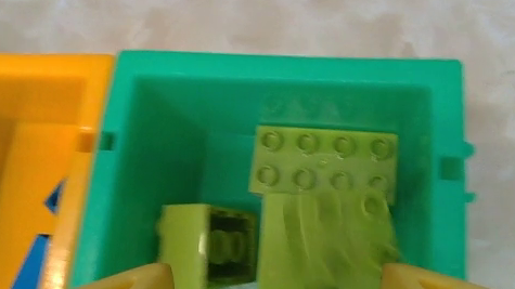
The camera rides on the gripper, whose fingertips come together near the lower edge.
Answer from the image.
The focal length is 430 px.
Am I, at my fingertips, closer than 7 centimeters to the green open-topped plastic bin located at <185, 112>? no
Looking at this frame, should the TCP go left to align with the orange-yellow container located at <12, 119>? yes
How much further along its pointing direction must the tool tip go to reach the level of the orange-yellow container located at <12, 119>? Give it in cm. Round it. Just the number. 15
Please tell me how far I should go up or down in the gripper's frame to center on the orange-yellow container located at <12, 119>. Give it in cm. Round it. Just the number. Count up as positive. -3
